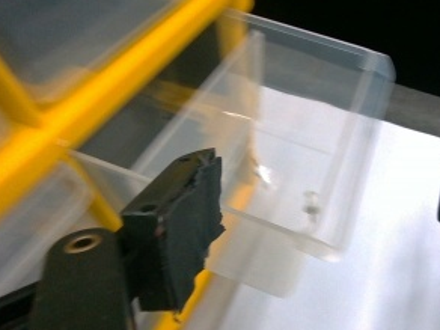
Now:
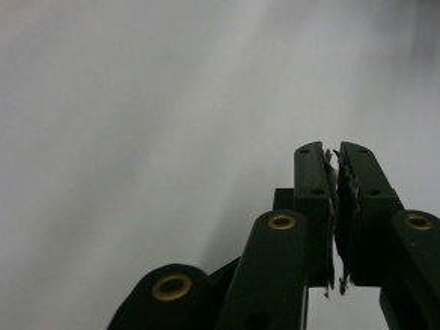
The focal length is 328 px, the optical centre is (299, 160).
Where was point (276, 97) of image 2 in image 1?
out of view
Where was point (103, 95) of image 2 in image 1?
out of view
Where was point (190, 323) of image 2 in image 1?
on the gripper
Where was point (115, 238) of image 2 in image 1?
out of view
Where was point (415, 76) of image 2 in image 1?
out of view
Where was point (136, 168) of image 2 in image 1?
out of view
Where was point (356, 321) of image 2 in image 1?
out of view
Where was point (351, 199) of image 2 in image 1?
on the gripper
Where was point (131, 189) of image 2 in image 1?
out of view
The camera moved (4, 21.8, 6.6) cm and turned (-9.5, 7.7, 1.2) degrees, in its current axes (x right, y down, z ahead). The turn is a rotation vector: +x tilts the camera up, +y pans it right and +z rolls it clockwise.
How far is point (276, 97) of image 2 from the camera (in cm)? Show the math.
Same point in image 1: out of view, so can't triangulate
Depth ≈ 18.4 cm
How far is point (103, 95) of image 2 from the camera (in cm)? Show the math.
Same point in image 1: out of view, so can't triangulate
Depth ≈ 16.3 cm
